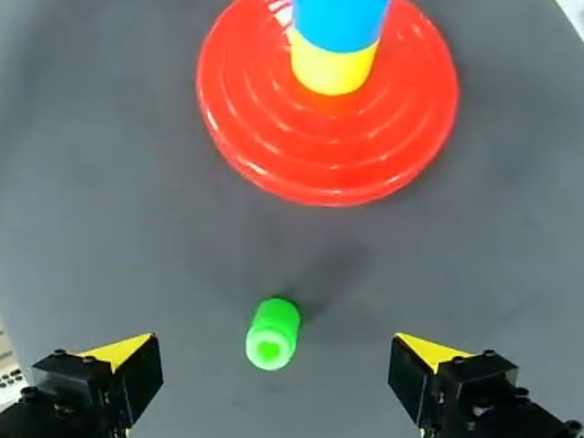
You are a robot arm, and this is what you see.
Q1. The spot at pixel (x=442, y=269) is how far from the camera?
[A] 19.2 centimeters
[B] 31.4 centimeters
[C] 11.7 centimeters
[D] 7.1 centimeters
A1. A

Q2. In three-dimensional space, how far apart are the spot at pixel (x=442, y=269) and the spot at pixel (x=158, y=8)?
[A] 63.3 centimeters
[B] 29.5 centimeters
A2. B

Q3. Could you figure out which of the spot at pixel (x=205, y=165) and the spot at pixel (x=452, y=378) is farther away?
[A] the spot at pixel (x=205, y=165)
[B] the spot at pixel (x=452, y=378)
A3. A

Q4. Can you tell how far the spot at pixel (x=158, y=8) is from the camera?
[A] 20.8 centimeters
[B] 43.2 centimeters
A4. A

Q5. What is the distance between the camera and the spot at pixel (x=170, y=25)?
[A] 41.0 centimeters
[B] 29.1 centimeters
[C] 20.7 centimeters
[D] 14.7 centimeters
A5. C

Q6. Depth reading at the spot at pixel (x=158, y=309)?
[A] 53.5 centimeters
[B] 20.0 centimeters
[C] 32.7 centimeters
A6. B

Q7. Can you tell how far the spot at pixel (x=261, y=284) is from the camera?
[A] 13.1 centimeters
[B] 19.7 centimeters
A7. B

